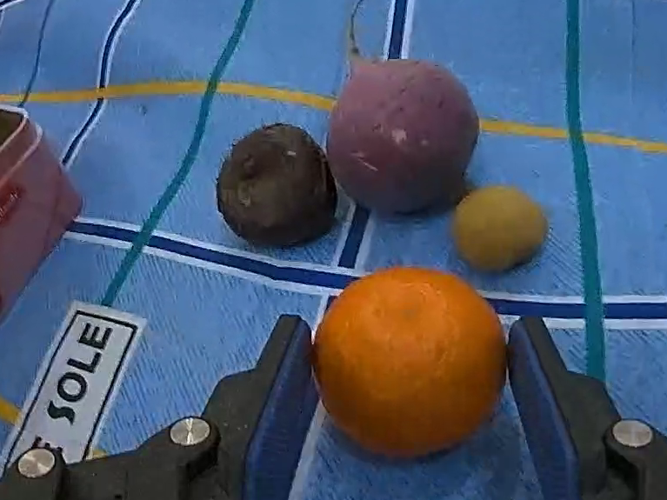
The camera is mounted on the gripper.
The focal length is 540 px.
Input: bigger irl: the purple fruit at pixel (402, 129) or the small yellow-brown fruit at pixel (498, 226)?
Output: The purple fruit.
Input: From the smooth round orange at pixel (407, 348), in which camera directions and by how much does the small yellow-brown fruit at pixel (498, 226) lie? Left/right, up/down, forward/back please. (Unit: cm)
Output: Right by 2.6 cm, up by 2.2 cm, forward by 4.6 cm.
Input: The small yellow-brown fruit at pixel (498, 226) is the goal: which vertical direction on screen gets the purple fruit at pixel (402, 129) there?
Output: Down.
